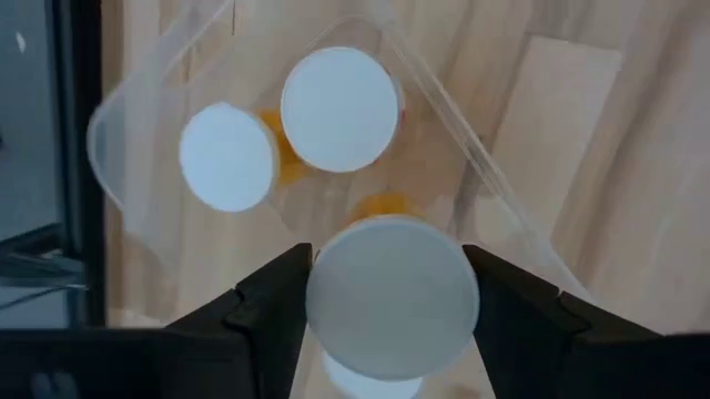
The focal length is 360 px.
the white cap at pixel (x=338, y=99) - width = 4.2 cm
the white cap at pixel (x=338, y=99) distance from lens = 12.6 cm
